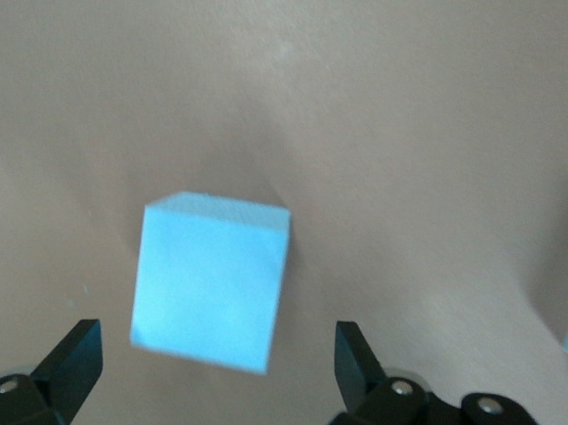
Prompt: My fingers need to get to the light blue block @ column 213, row 251. Left or right, up or down, forward or back, by how much each?
(1) left: 0.002 m, up: 0.040 m, forward: 0.000 m
(2) left: 0.002 m, down: 0.040 m, forward: 0.000 m
Response: 1

